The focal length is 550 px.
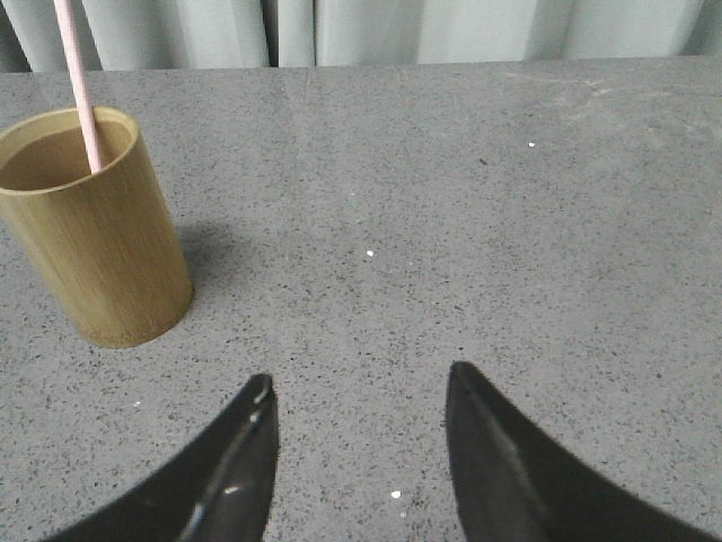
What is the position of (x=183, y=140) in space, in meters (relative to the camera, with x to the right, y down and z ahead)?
(-0.164, -0.111, 0.526)

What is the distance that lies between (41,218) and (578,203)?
0.377 metres

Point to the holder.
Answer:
(96, 230)

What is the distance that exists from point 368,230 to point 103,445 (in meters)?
0.230

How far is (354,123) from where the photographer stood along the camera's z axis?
54.3 cm

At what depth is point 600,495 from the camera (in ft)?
0.222

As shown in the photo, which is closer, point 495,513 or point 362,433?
point 495,513

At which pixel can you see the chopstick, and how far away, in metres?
[79,85], 0.314 metres

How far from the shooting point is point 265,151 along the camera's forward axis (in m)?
0.512

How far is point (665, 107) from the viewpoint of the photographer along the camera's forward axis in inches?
21.65

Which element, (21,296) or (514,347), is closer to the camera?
(514,347)

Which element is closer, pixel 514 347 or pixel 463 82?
pixel 514 347

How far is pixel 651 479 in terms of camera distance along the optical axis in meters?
0.292

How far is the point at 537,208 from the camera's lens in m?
0.448

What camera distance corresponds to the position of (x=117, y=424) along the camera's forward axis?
0.320 metres

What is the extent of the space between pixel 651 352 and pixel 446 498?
0.535ft

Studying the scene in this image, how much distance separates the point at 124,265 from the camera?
1.026 ft

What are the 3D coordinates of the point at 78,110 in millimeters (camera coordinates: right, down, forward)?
(-158, -83, 317)

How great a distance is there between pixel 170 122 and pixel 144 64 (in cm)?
14.0
